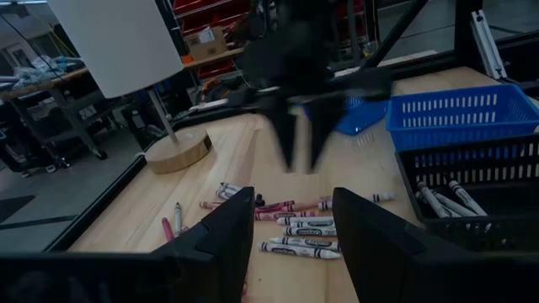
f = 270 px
To reach the black tray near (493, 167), the hand has to go right.
From the end effector fingertips to the silvery grey crayon near (295, 251) it is 7.7 inches.
Along the camera's viewing axis, the black tray is 11.3 inches out.
